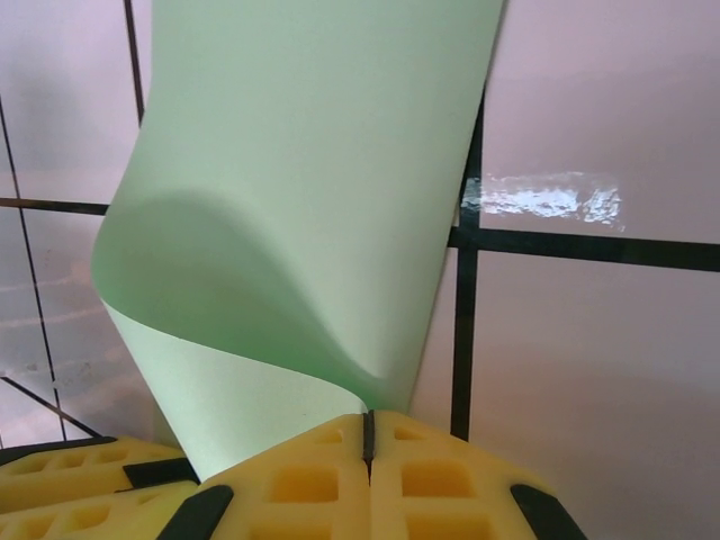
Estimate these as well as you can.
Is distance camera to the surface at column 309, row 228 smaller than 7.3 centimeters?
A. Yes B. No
B.
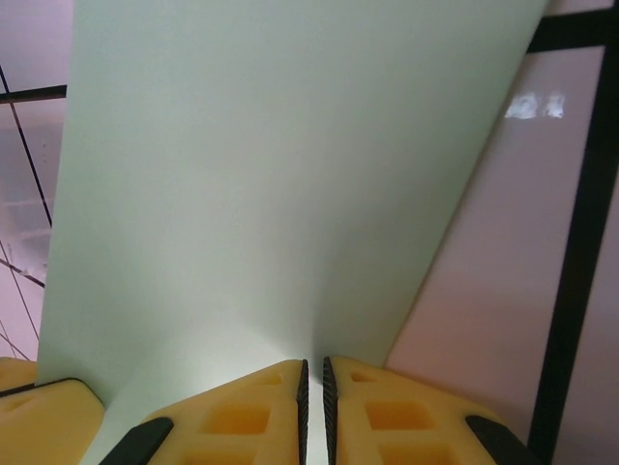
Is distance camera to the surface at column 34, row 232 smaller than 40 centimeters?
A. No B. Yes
B.
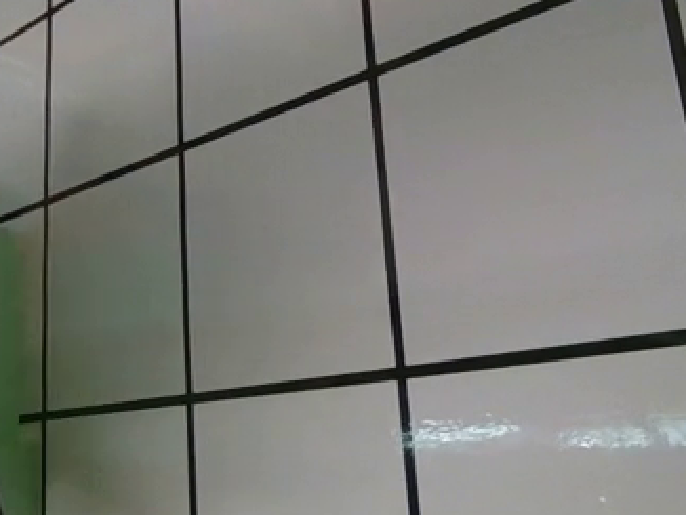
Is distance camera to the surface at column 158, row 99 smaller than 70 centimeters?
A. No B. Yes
B.
